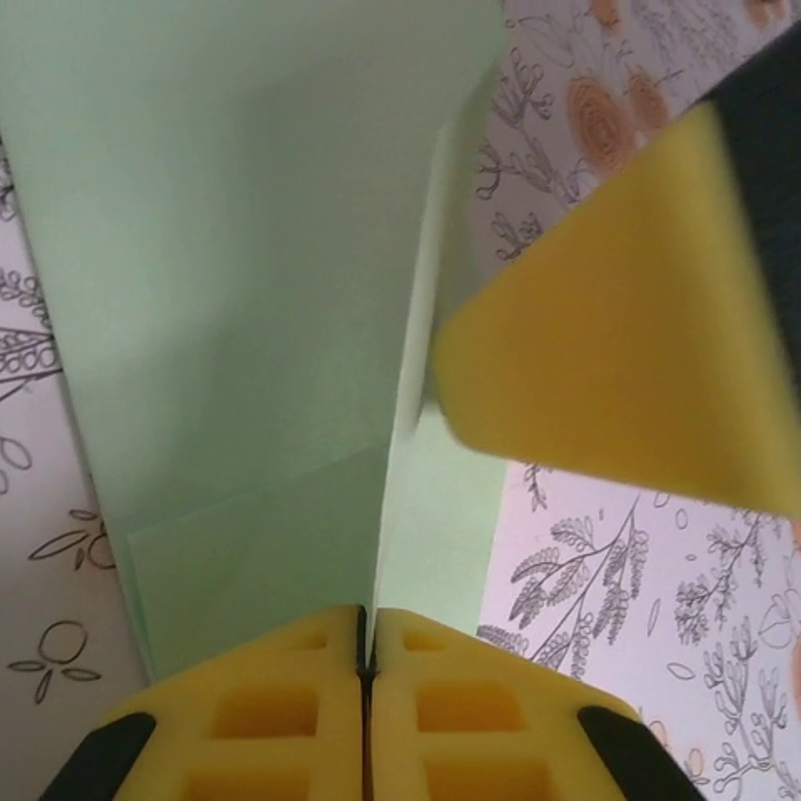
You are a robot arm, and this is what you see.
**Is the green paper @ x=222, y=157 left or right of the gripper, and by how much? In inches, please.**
left: 1.0

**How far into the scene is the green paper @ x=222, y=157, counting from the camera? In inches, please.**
4.5

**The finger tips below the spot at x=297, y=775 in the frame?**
no

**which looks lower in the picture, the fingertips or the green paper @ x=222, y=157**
the fingertips

